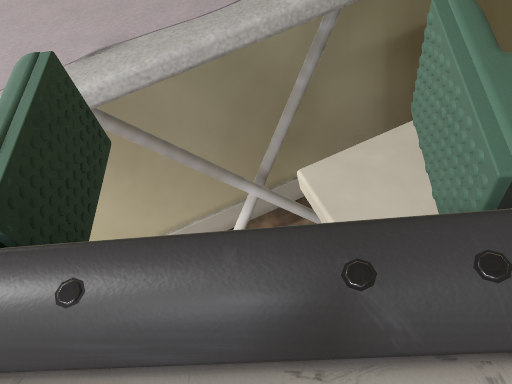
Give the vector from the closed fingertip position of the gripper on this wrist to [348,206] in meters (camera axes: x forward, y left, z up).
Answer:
(0.276, -0.086, -0.044)

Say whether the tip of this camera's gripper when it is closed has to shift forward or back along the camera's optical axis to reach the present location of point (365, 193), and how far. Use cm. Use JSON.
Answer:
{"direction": "forward", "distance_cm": 28.1}

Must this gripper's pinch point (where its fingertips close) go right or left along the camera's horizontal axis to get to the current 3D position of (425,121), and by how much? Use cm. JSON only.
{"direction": "right", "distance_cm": 4.8}

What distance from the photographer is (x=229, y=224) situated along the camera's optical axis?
4.616 feet

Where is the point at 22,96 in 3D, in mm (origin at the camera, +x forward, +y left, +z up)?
(109, 56, 23)

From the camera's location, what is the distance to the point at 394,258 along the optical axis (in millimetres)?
64

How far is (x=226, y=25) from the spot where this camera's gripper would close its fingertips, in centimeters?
33.3

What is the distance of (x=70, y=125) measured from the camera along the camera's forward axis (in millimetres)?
123

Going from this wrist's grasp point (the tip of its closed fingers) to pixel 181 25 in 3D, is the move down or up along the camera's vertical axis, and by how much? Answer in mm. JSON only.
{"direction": "up", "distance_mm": 137}

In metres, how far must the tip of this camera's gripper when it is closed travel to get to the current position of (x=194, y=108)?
1.010

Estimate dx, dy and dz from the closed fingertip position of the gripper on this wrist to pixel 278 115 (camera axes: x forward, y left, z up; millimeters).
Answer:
(1086, -64, 175)

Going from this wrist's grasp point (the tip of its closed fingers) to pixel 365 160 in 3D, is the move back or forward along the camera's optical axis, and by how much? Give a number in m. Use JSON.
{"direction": "forward", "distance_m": 0.309}

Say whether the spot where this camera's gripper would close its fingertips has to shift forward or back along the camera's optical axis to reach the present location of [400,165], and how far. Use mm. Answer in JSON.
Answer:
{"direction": "forward", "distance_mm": 294}

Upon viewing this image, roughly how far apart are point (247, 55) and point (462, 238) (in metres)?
1.058

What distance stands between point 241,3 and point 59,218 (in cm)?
39.7

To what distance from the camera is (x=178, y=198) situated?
128.3 centimetres

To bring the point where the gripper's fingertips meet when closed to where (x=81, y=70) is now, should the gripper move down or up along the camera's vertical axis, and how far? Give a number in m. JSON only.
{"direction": "up", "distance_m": 0.087}

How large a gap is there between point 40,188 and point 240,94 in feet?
3.452

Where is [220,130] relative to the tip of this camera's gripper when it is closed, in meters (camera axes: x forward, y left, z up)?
(1.053, 0.090, 0.130)

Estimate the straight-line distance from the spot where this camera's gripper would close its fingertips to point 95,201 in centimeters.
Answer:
5.6
